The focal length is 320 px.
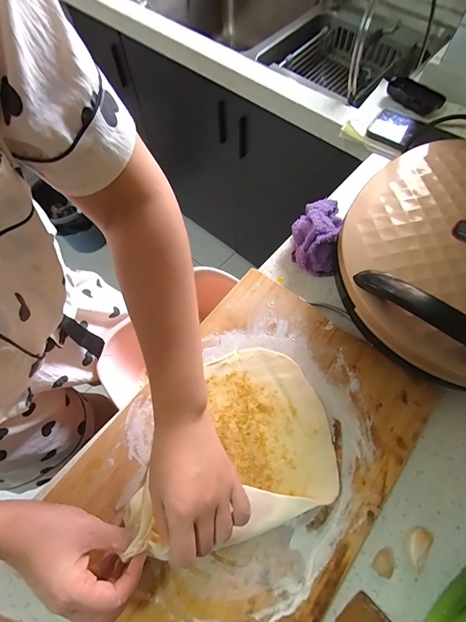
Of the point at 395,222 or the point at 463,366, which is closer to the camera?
the point at 463,366

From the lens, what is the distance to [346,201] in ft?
2.718

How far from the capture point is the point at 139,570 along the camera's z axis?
30.6cm

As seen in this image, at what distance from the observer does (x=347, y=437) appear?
15.40 inches

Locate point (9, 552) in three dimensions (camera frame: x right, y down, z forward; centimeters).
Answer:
(-18.8, 20.2, 27.0)

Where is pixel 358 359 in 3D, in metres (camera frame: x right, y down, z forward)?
(0.168, 0.065, 0.431)

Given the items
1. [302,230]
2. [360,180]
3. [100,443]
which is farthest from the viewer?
[360,180]

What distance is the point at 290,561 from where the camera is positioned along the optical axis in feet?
1.117

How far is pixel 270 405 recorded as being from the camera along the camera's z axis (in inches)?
15.95

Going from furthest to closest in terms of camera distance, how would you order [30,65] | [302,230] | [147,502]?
[302,230] → [147,502] → [30,65]

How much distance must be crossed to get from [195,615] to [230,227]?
1.349 meters

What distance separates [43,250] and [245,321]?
27.2cm

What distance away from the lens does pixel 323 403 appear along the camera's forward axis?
0.408 meters

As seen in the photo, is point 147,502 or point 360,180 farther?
point 360,180

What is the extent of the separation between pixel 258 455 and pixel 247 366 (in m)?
0.109

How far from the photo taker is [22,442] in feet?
1.535

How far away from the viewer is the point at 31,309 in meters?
0.280

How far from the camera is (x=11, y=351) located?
0.258 metres

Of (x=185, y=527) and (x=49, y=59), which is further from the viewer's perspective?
(x=185, y=527)

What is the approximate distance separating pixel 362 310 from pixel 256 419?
0.188m

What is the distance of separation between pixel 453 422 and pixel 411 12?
1176mm

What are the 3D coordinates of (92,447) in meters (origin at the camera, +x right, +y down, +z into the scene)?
(-0.170, 0.166, 0.392)

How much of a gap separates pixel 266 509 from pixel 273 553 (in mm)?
46
